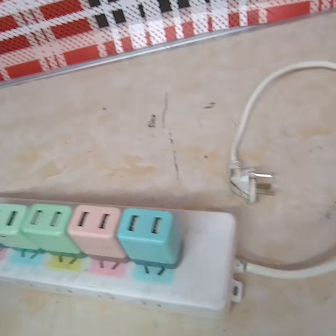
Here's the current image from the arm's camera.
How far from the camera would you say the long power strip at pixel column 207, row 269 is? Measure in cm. The depth is 23.9 centimetres.
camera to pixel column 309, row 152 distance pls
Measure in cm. About 31.7 centimetres from the camera.
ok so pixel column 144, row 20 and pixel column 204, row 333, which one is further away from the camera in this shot Pixel column 144, row 20 is further away.
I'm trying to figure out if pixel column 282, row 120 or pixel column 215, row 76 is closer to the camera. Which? Pixel column 282, row 120 is closer.
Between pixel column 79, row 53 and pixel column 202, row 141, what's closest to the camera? Closer: pixel column 202, row 141
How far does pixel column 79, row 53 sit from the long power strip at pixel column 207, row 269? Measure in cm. About 47.5 centimetres apart.
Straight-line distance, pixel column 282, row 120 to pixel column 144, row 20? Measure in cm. 31.1 centimetres or so.
